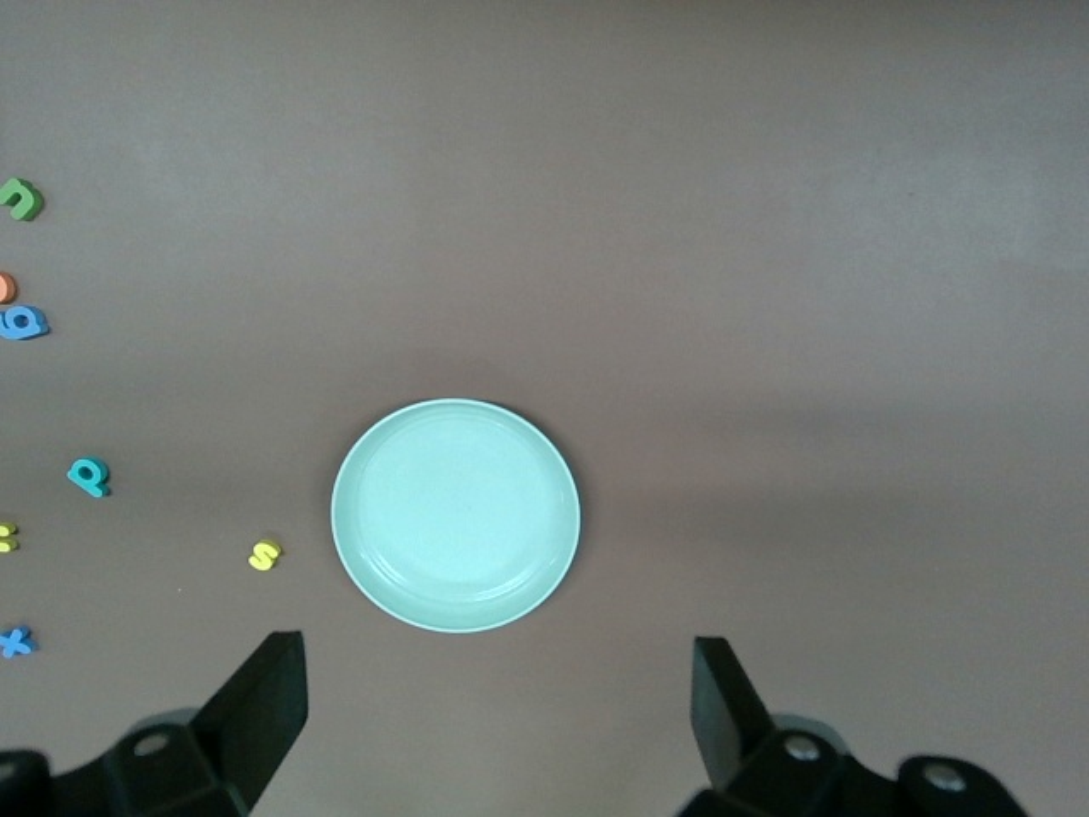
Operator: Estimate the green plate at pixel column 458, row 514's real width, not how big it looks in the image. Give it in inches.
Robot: 8 inches
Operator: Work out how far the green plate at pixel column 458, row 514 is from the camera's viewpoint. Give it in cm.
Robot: 54 centimetres
